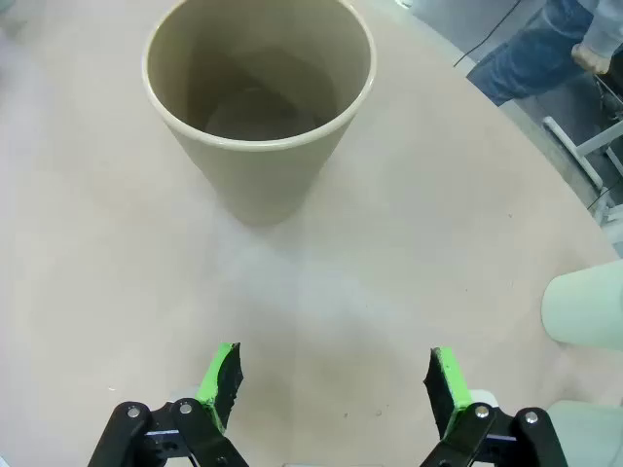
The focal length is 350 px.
the point at (442, 224) z distance from camera: 27.7 cm
camera depth of the point at (368, 280): 26.2 cm
depth reading for the point at (85, 297): 23.5 cm
nearer item, the point at (511, 183) vs the point at (427, 437): The point at (427, 437)
the point at (471, 237) camera distance: 27.8 cm
the point at (198, 191) distance to camera: 25.9 cm
